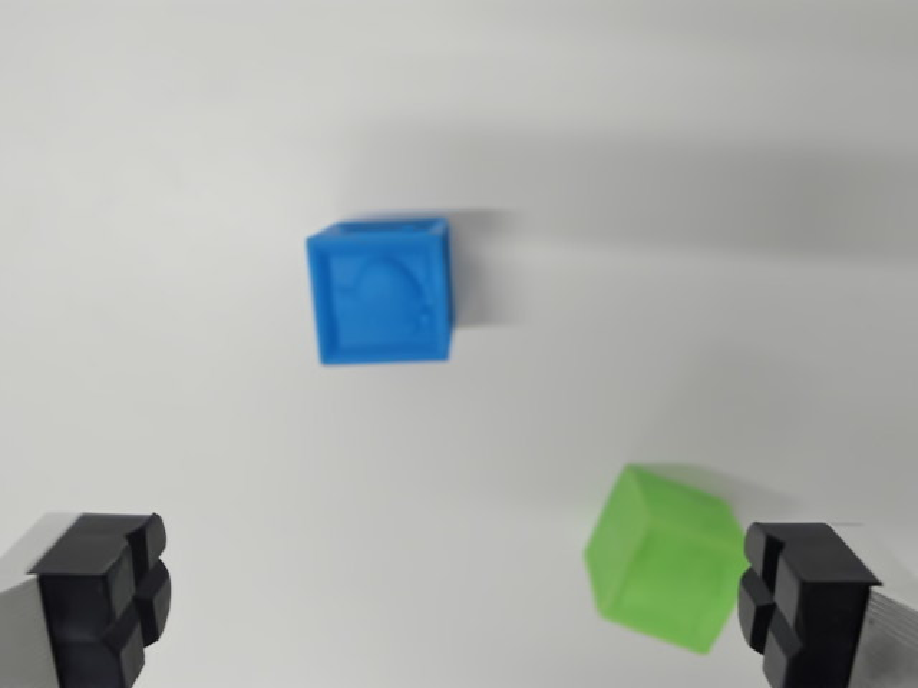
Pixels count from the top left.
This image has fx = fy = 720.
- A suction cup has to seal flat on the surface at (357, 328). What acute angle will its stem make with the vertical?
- 4 deg.
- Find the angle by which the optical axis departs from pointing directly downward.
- 15 deg.
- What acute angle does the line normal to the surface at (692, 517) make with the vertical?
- 87 deg.
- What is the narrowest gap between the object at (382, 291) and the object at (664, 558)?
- 111 millimetres.
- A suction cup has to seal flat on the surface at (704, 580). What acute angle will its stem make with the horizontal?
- 89 deg.
